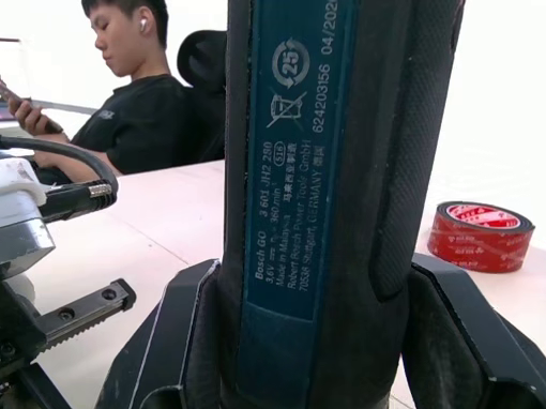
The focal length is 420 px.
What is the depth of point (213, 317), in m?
0.079
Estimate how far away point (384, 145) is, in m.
0.060
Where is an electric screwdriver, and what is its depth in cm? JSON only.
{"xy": [336, 86], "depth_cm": 5.7}
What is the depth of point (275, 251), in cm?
6.6
